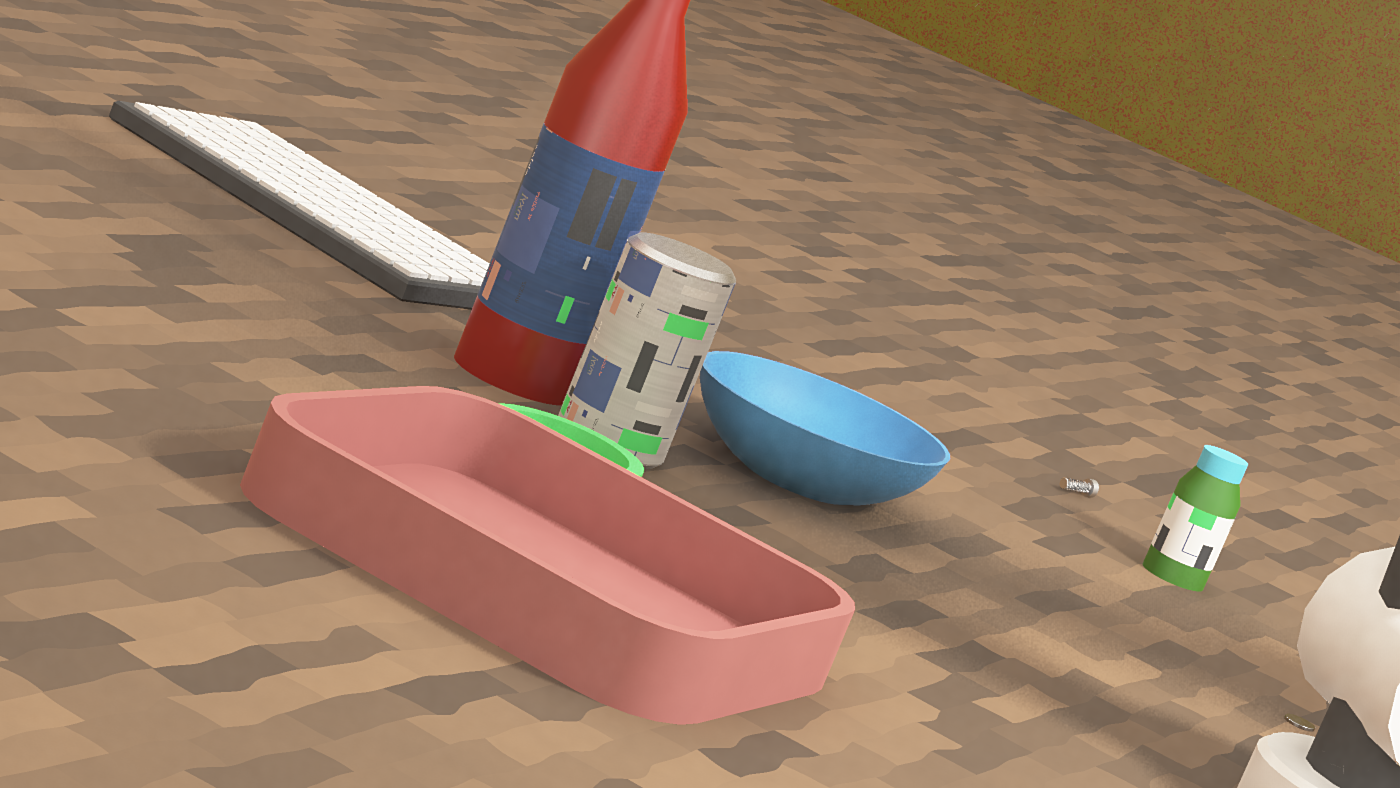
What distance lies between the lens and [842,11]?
15.388 feet

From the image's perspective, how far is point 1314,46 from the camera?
4.44 metres

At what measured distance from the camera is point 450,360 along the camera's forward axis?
2.10 meters

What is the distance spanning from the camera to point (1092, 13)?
4.56 meters

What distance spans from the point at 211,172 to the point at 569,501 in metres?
0.56

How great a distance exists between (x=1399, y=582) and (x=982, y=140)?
2.22 metres

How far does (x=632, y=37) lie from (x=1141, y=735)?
1.628 feet

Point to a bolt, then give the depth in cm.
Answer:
(1081, 486), 240.5 cm

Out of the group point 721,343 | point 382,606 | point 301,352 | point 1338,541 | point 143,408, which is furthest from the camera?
point 1338,541

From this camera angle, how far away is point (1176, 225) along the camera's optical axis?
12.900 ft

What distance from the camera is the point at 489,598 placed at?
1.63 metres

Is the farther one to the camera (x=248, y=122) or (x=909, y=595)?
(x=248, y=122)

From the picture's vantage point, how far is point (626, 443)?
6.601 ft

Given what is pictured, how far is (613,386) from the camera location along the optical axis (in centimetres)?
200.6

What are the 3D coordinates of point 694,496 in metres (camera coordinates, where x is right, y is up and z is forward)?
(-0.003, -0.058, 2.017)

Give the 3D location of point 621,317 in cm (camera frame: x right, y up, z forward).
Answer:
(-4.4, 4.3, 200.3)

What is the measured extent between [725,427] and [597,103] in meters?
0.21

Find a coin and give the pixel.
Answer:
(1299, 722)
